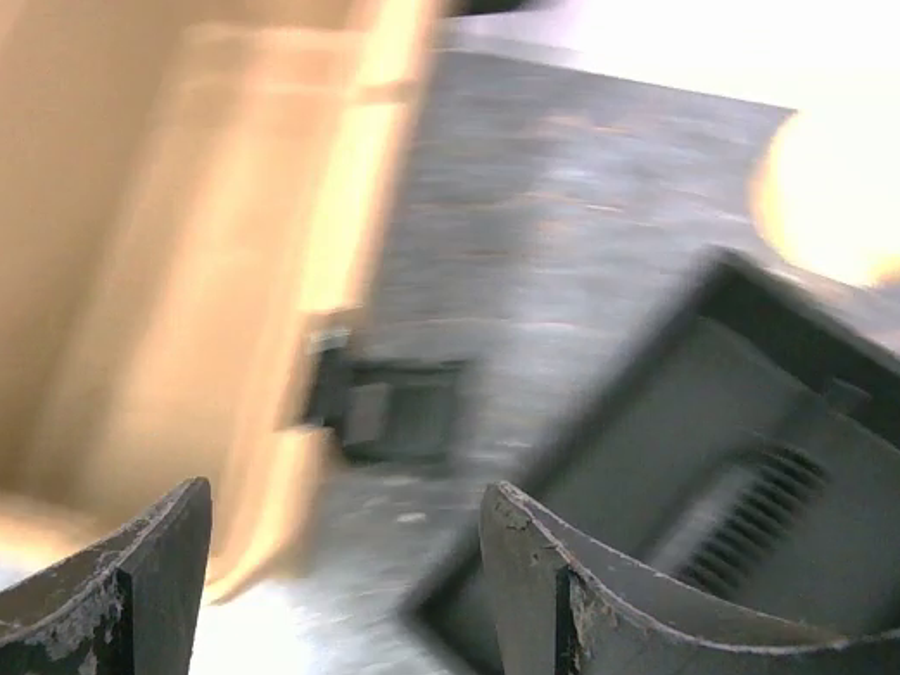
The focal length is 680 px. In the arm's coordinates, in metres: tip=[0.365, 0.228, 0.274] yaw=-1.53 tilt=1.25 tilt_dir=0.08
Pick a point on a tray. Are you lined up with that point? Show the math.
Tray: pixel (721, 465)
Going straight down, the gripper lands at: (404, 600)
Gap right in the picture ~ 0.184 m
Gap up in the picture ~ 0.073 m
Picture right, in the arm's axes = (cos(yaw), sin(yaw)) = (cos(-1.53), sin(-1.53)) = (0.041, -0.999)
Picture up, in the arm's axes = (-sin(yaw), cos(yaw)) = (0.999, 0.041)
Move = gap right * picture right + gap up * picture up = 0.184 * (0.041, -0.999) + 0.073 * (0.999, 0.041) = (0.080, -0.181) m
Target = tip + move = (0.365, 0.228) + (0.080, -0.181) = (0.445, 0.047) m
Length of the move = sqrt(0.080**2 + (-0.181)**2) = 0.198 m
Lined up (within 0.02 m)? 0.198 >= 0.02, so no
